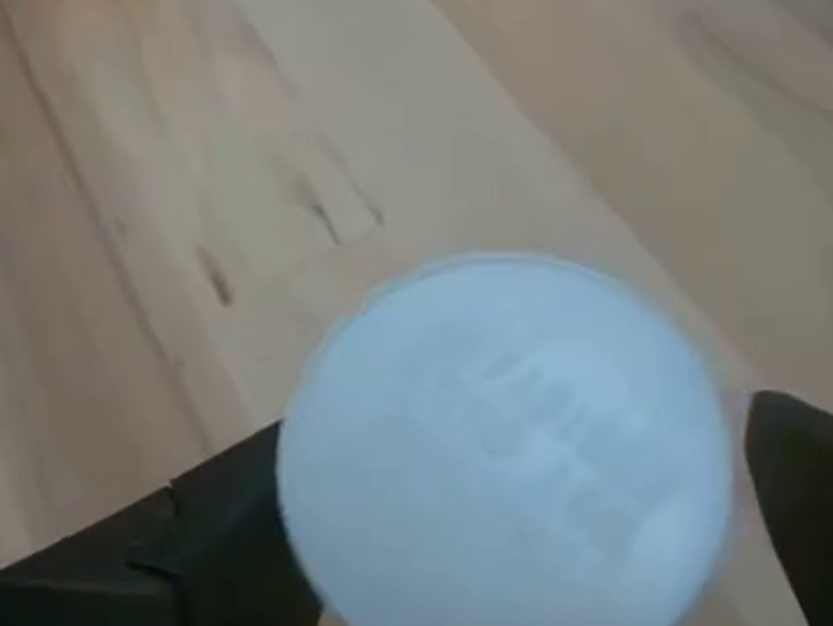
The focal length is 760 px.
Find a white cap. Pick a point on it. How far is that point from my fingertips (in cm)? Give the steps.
Where the fingertips would meet: at (557, 424), depth: about 10.9 cm
White cap: at (509, 468), depth: about 7.3 cm
Forward = object depth - fingertip depth = 7.3 - 10.9 = -3.6 cm
Right of the fingertips: about -0.8 cm
Down from the fingertips: about -0.2 cm
Straight-line distance = sqrt(forward^2 + right^2 + down^2) = sqrt((-3.6)^2 + (-0.8)^2 + (-0.2)^2) = 3.7 cm
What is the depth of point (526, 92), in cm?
18.4
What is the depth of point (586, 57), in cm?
19.0
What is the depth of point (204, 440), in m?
0.14
